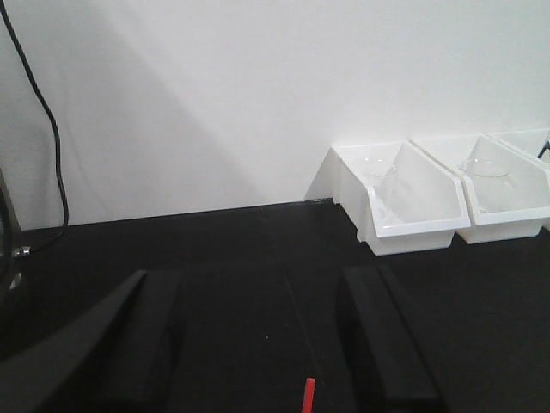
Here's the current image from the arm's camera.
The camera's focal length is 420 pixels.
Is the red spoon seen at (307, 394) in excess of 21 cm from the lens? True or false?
True.
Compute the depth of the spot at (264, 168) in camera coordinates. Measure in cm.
Approximately 81.4 cm.
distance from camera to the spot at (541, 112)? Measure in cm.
Approximately 86.7 cm.
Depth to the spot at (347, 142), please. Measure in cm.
Approximately 82.1 cm.
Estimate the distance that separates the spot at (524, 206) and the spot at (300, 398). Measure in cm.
Approximately 52.6 cm.
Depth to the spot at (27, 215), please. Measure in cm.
Approximately 77.2 cm.
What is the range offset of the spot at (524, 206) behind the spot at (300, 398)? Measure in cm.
Approximately 27.0 cm.
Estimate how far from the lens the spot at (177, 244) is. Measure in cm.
Approximately 72.7 cm.
